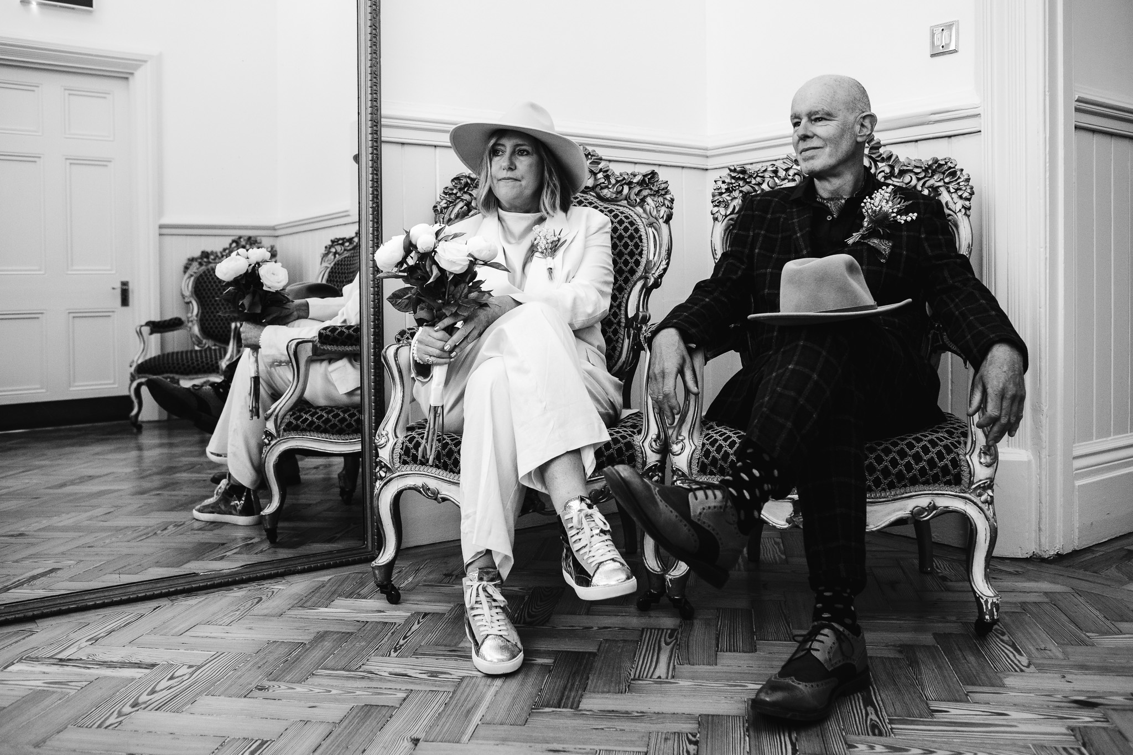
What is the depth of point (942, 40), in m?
2.914
